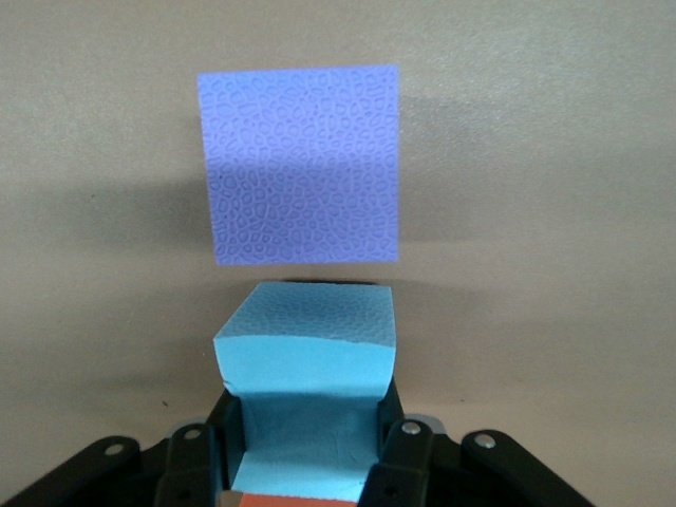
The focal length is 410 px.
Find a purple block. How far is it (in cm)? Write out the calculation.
Position in the image: (301, 142)
Opposite edges: (297, 70), (302, 262)
Apparent span = √((302 - 297)² + (262 - 70)²) = 192 px
Real span ≈ 6.2 cm
Distance from the camera = focal length · real span / apparent span = 410 · 6.2 / 192 = 13.2 cm
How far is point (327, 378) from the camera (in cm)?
13.5
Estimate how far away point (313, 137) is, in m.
0.130
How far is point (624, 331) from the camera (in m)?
0.195
